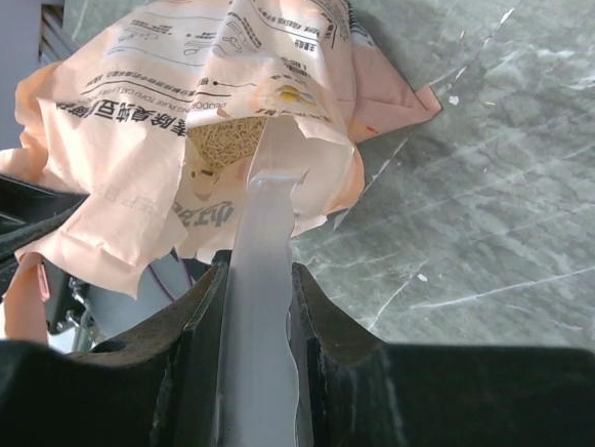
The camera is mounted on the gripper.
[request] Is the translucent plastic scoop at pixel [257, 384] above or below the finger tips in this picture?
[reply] Below
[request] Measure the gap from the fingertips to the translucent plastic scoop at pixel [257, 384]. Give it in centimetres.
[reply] Approximately 4.2cm
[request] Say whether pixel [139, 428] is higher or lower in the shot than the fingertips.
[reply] Lower
